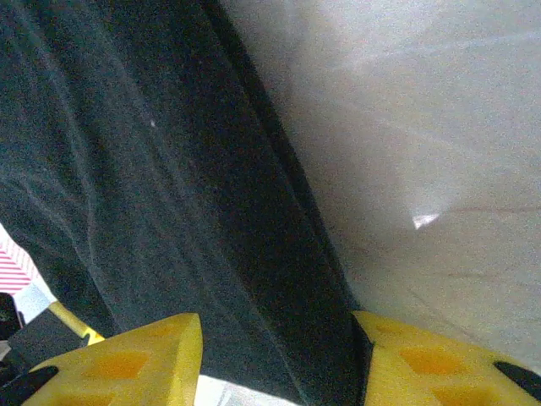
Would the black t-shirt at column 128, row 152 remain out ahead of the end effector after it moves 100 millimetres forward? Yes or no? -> No
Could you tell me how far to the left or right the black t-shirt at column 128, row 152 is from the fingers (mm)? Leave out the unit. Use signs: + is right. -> -49
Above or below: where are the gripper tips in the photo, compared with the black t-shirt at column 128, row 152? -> Below
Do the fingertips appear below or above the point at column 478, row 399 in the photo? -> Above
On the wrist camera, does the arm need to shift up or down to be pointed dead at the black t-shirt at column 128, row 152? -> up
